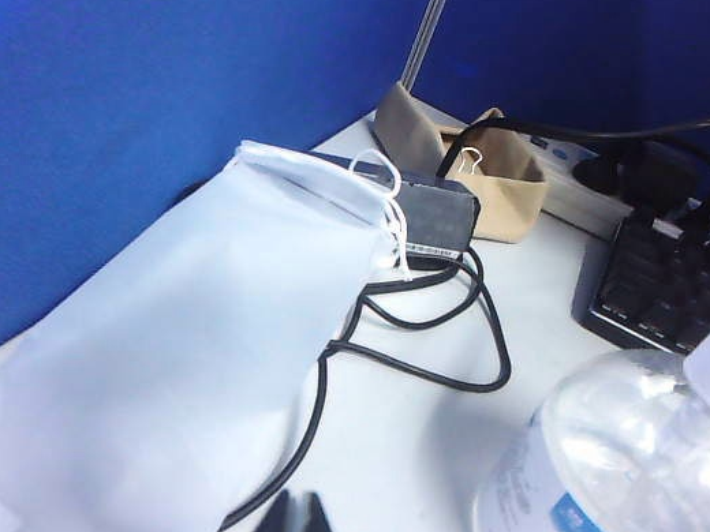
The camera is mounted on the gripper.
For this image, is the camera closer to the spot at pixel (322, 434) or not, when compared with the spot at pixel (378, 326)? Yes.
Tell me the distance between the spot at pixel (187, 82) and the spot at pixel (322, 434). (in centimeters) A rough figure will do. 17 centimetres.
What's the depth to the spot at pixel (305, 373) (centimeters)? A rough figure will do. 26 centimetres.
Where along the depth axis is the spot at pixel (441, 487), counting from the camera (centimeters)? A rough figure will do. 28 centimetres.
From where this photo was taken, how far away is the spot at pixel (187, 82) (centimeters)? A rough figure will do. 28 centimetres.
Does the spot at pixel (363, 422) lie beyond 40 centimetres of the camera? No.
